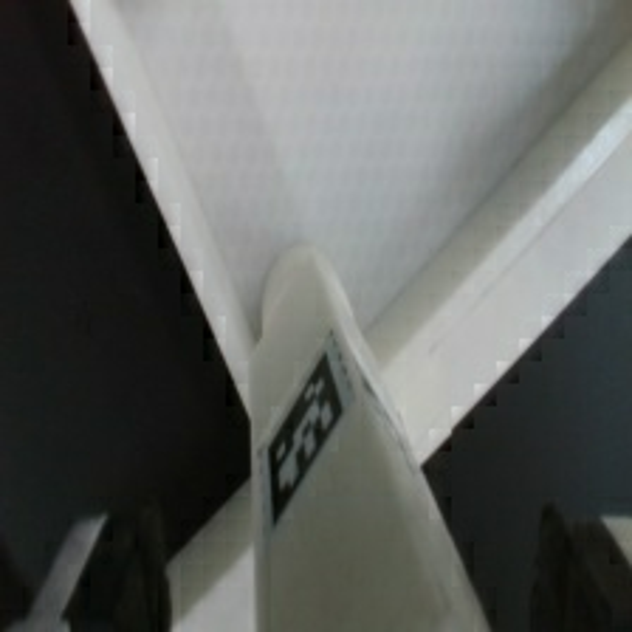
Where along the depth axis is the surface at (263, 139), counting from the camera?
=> Close to 167 millimeters.
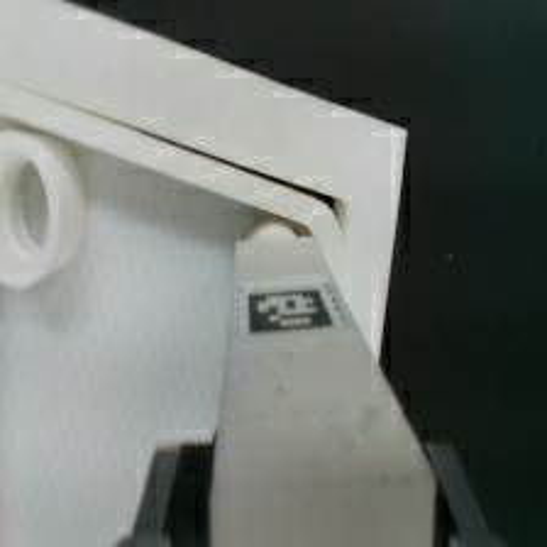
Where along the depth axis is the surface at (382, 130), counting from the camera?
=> Close to 154 millimeters.
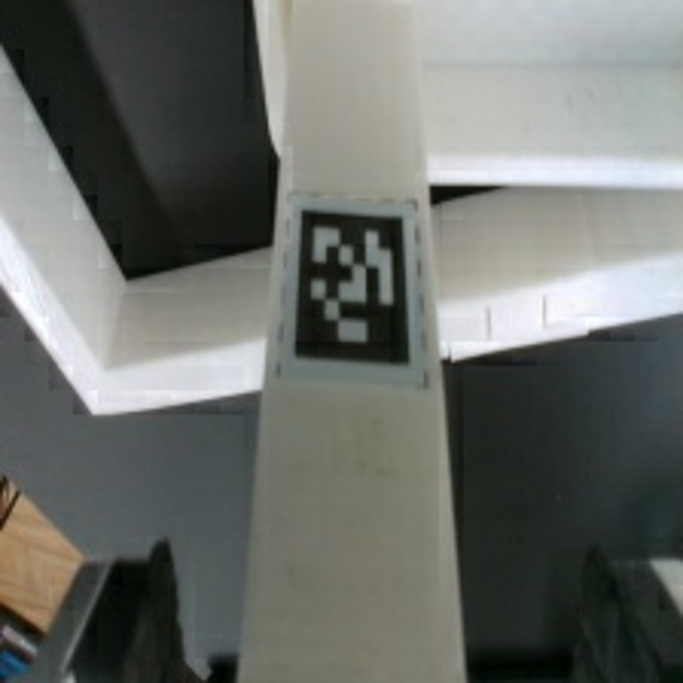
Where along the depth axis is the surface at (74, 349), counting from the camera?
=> Close to 210 millimeters.
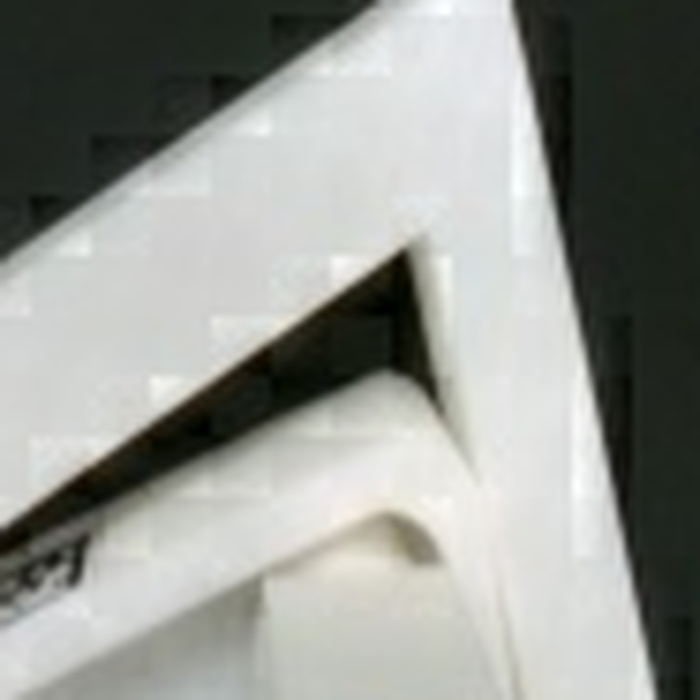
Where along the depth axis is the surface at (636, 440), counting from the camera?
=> Close to 228 millimeters.
